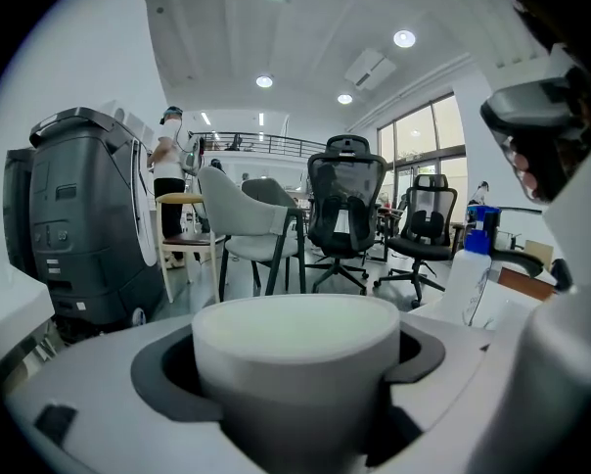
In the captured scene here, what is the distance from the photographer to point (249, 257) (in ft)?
2.047

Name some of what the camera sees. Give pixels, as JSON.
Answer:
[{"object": "cup", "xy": [295, 363]}]

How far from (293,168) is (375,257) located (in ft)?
15.474

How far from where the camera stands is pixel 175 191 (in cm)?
113.8

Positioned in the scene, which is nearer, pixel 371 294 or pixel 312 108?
pixel 371 294

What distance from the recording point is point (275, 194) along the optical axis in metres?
0.886

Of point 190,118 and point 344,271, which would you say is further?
point 190,118

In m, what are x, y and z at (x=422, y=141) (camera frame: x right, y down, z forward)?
(3.714, -2.824, 3.090)

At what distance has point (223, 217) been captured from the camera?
21.25 inches

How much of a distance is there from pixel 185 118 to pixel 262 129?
3.563m

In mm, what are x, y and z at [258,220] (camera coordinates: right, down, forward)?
(-137, -60, 543)

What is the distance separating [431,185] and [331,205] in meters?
1.138

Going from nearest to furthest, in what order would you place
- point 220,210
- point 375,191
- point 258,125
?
point 220,210 < point 375,191 < point 258,125

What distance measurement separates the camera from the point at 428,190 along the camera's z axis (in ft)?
3.748

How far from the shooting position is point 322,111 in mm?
4749

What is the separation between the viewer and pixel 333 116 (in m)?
4.844

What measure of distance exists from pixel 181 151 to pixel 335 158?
1.342m

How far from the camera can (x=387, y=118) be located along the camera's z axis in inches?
154.47
